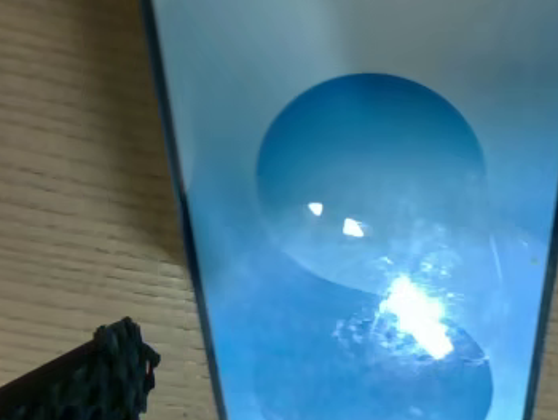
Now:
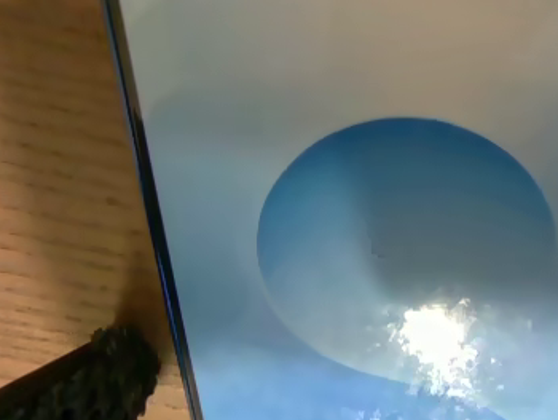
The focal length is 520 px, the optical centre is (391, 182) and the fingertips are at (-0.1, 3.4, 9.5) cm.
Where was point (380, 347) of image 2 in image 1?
[354, 263]
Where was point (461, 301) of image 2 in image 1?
[416, 222]
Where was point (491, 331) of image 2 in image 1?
[441, 248]
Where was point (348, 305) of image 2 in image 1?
[327, 228]
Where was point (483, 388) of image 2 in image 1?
[437, 297]
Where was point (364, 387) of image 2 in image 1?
[341, 298]
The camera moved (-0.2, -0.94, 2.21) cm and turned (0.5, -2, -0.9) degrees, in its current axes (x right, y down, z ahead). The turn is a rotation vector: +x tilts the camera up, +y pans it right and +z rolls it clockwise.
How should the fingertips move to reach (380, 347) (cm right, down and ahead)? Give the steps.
Same point in image 1: (354, 263)
Lens distortion: small
Without the rotation = (354, 263) rotated by (-0.5, 2, 0.9) degrees = (371, 267)
Shift in y = 267 − 347 = -80 px
Pixels from centre = 267 − 182 = 85 px
Depth = (focal length × move down − pixels from centre × move ahead) ÷ shift = (520 × (-0.94) − 85 × 2.21) ÷ (-80) = (-488.8 − 187.85) ÷ (-80) = -676.65 ÷ (-80) = 8.5 cm
Right of the camera = (x − centre x) × depth ÷ focal length = (380 − 391) × 8.5 ÷ 520 = -0.2 cm
Down from the camera = (y − centre y) × depth ÷ focal length = (347 − 182) × 8.5 ÷ 520 = 2.7 cm
Offset = (right, down, depth) − fingertips = (-0.2, 2.7, 8.5) − (-0.1, 3.4, 9.5) = (-0.1, -0.7, -1.0) cm
Between the fingers? maybe
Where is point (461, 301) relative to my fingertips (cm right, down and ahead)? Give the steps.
Same point in image 1: (416, 222)
Lens distortion: small
Without the rotation = (416, 222) rotated by (-0.5, 2, 0.9) degrees = (434, 227)
Shift in y = 227 − 301 = -74 px
Pixels from centre = 227 − 182 = 45 px
Depth = (focal length × move down − pixels from centre × move ahead) ÷ shift = (520 × (-0.94) − 45 × 2.21) ÷ (-74) = (-488.8 − 99.45) ÷ (-74) = -588.25 ÷ (-74) = 7.9 cm
Right of the camera = (x − centre x) × depth ÷ focal length = (461 − 391) × 7.9 ÷ 520 = 1.1 cm
Down from the camera = (y − centre y) × depth ÷ focal length = (301 − 182) × 7.9 ÷ 520 = 1.8 cm
Offset = (right, down, depth) − fingertips = (1.1, 1.8, 7.9) − (-0.1, 3.4, 9.5) = (1.2, -1.6, -1.6) cm
Between the fingers? no
